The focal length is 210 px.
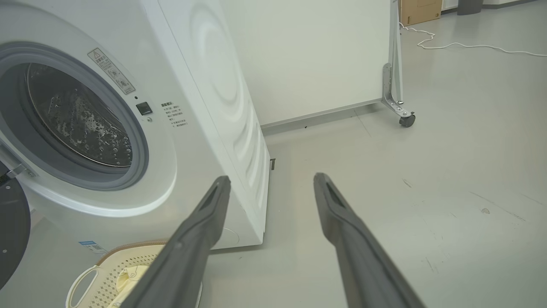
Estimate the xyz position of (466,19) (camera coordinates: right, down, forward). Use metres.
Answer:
(1.890, -1.299, 1.961)

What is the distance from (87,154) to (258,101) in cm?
66.2

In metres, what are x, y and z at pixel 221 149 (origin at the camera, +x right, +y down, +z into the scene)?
(-0.108, -0.006, 0.446)

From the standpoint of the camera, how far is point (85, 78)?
34.8 cm

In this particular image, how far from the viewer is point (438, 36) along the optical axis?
1.743 m

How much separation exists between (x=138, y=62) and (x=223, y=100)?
20.4 cm

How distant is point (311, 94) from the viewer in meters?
0.981

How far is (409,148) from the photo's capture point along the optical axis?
2.570 ft

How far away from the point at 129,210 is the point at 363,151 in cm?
80.4

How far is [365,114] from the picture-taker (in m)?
1.058

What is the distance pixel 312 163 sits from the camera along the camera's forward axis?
0.860 metres

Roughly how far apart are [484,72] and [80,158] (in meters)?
1.772

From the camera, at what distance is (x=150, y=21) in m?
0.290

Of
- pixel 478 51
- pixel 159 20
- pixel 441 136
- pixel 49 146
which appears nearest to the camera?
pixel 159 20

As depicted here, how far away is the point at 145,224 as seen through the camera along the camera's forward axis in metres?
0.558

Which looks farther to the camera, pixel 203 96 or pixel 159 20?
pixel 203 96

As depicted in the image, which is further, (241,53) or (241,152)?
(241,53)

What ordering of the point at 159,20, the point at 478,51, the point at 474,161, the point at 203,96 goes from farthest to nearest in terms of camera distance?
1. the point at 478,51
2. the point at 474,161
3. the point at 203,96
4. the point at 159,20

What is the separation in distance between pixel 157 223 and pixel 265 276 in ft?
1.033

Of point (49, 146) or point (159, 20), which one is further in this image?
point (49, 146)

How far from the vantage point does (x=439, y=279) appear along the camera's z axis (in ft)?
1.440

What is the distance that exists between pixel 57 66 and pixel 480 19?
2980 mm

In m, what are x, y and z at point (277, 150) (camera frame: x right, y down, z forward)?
(0.024, -0.010, 1.008)
